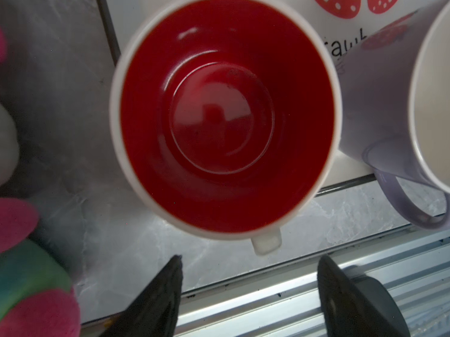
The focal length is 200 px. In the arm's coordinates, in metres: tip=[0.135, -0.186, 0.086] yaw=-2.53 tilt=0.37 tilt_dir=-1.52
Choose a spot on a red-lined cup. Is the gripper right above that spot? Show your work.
Red-lined cup: pixel (225, 116)
Spot straight below the gripper: (230, 204)
Error right in the picture: about -0.003 m
Error up in the picture: about 0.067 m
Picture right, in the arm's axes = (cos(yaw), sin(yaw)) = (cos(-2.53), sin(-2.53)) = (-0.819, -0.574)
Picture up, in the arm's axes = (-sin(yaw), cos(yaw)) = (0.574, -0.819)
Move = error right * picture right + error up * picture up = -0.003 * (-0.819, -0.574) + 0.067 * (0.574, -0.819) = (0.041, -0.053) m
Goal = tip + move = (0.135, -0.186) + (0.041, -0.053) = (0.176, -0.239) m
Distance to move = sqrt(0.041^2 + (-0.053)^2) = 0.067 m
Lined up (within 0.02 m)? 0.067 >= 0.02, so no
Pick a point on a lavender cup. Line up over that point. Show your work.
Lavender cup: pixel (376, 101)
Spot straight below the gripper: (230, 204)
Error right in the picture: about 0.063 m
Error up in the picture: about 0.073 m
Picture right, in the arm's axes = (cos(yaw), sin(yaw)) = (cos(-2.53), sin(-2.53)) = (-0.819, -0.574)
Picture up, in the arm's axes = (-sin(yaw), cos(yaw)) = (0.574, -0.819)
Move = error right * picture right + error up * picture up = 0.063 * (-0.819, -0.574) + 0.073 * (0.574, -0.819) = (-0.010, -0.096) m
Goal = tip + move = (0.135, -0.186) + (-0.010, -0.096) = (0.125, -0.282) m
Distance to move = sqrt((-0.010)^2 + (-0.096)^2) = 0.097 m
Lined up before the move (within 0.02 m)? 0.097 >= 0.02, so no
